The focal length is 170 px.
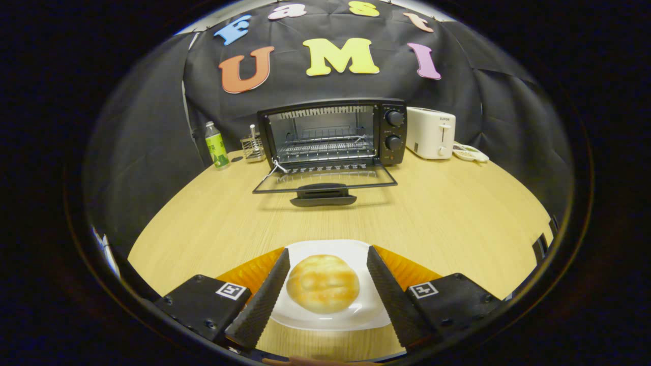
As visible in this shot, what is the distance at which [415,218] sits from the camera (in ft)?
0.796

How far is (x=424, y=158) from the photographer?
0.432m

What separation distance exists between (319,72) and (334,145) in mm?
477

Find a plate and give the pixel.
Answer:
(325, 321)

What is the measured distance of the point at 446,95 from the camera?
0.594m

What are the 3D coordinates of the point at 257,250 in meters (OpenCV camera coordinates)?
(-0.104, 0.102, 0.211)

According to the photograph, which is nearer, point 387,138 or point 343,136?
point 387,138

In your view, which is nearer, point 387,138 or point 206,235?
point 206,235

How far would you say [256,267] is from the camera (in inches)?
4.07

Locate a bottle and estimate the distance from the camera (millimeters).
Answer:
(216, 145), 459 millimeters

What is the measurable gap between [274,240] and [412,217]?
0.222m

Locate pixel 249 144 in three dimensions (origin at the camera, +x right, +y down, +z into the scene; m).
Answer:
(-0.270, -0.177, 0.497)

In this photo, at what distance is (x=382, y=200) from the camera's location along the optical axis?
296 millimetres

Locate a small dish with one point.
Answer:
[470,153]

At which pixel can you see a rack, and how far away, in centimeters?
(253, 147), 50.6 centimeters

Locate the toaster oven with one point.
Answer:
[333,133]

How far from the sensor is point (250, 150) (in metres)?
0.512

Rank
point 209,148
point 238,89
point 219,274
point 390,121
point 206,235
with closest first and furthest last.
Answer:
point 219,274
point 206,235
point 390,121
point 209,148
point 238,89

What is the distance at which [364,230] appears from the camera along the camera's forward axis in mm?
238

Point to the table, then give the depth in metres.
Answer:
(457, 213), 0.232 metres

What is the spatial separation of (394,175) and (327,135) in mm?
294

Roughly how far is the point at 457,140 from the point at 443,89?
35.9 cm

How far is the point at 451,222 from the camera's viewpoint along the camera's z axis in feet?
0.717
